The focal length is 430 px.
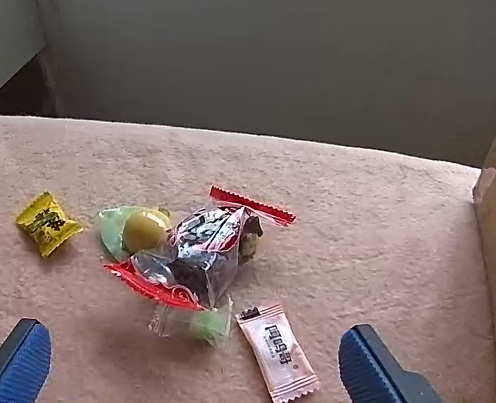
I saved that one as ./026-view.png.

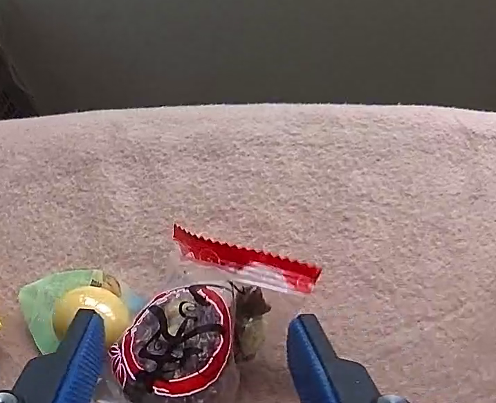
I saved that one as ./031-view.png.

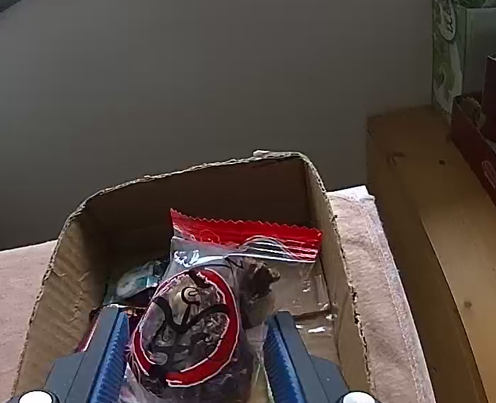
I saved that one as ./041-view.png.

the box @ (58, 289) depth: 245 mm
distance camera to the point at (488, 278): 510 mm
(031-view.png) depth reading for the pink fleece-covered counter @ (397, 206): 154 mm
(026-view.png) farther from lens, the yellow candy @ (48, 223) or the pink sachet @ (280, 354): The yellow candy
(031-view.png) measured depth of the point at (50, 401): 73 mm
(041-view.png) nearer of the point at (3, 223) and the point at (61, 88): The point at (61, 88)
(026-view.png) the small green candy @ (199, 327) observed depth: 183 mm
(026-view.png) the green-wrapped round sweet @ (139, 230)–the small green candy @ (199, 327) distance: 64 mm
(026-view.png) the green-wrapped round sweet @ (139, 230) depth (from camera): 217 mm
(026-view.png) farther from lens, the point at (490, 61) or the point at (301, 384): The point at (490, 61)
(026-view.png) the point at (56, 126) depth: 307 mm
